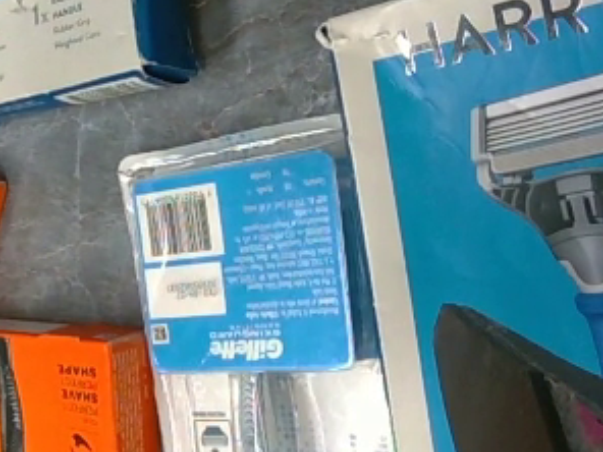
Query: distance from camera to the point at [318, 436]?
Result: 27.8 cm.
Query: Please report how much more distance separates the camera from the point at [294, 408] than from the point at [557, 235].
Result: 7.0 cm.
Query: Estimate the camera's range to the point at [414, 106].
Result: 22.3 cm.
Query: distance from camera to the point at [589, 108]?
Result: 20.3 cm.
Query: Quick check: how far is the point at [589, 108] from the point at [259, 239]?
Result: 10.9 cm.
Query: Tell me how far into the scene the point at [259, 239] sits, measured from the camera.
Result: 26.3 cm.
Query: please estimate depth for the point at [341, 49]
Result: 23.0 cm.
